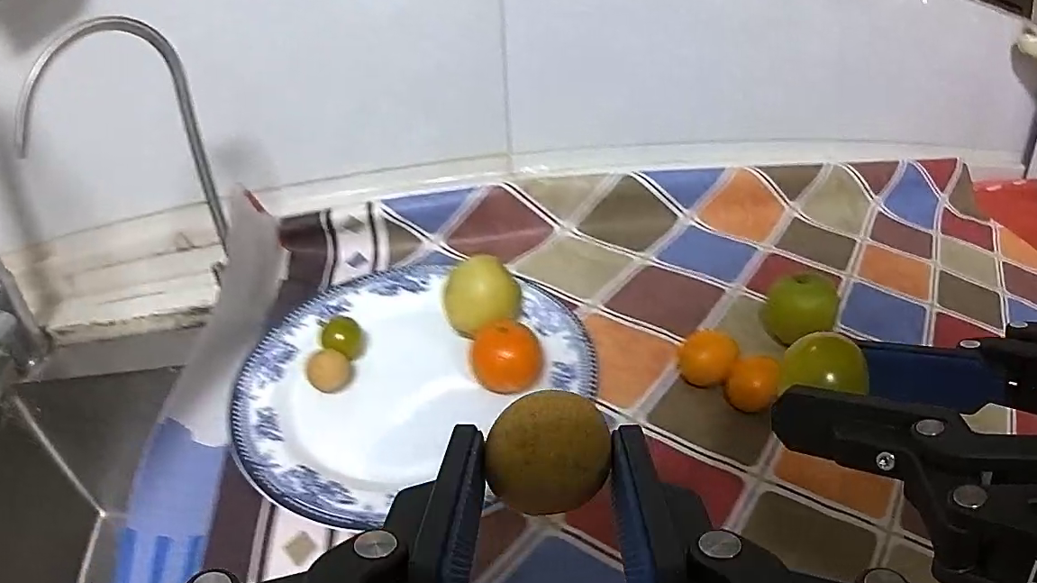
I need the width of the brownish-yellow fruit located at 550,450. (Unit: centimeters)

2.7 cm

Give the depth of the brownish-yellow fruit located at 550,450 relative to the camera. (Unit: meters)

0.111 m

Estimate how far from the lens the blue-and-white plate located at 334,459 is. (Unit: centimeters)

27.1 cm

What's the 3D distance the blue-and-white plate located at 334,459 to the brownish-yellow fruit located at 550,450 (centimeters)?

20.3 cm

